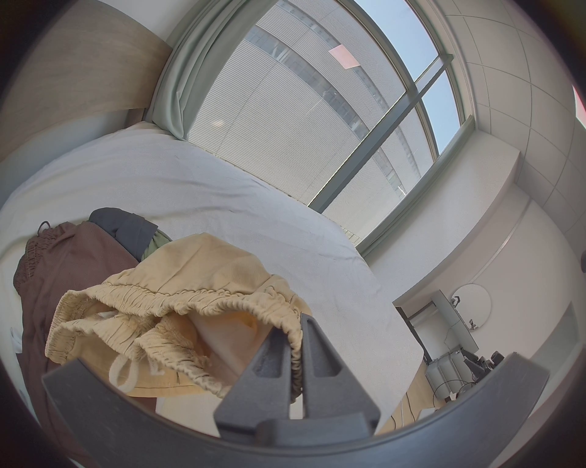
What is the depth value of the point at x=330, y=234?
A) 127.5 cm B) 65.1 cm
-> A
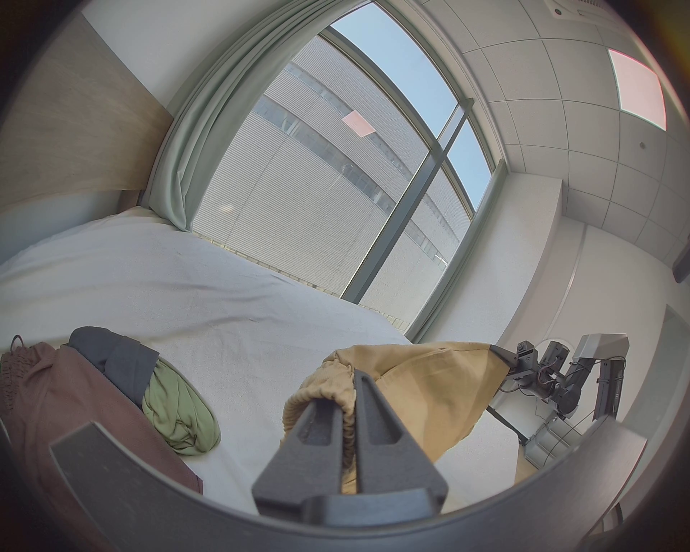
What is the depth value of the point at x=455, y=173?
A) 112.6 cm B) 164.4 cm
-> B
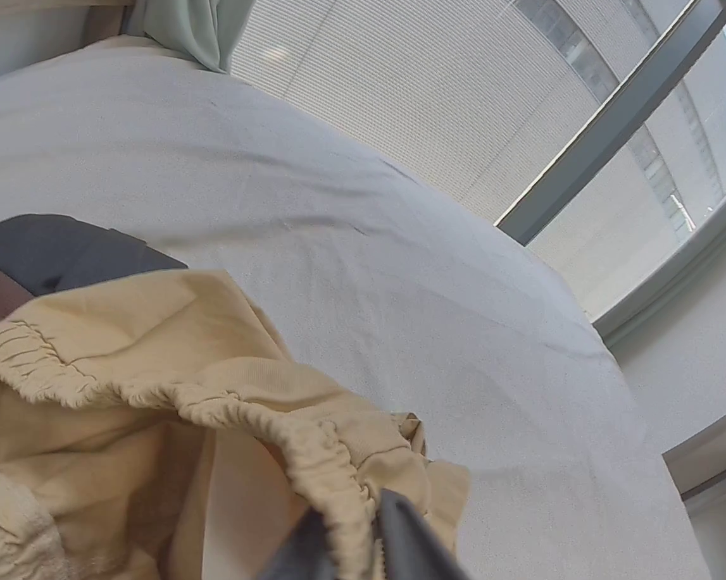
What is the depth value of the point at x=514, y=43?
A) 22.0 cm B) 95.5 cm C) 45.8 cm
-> B
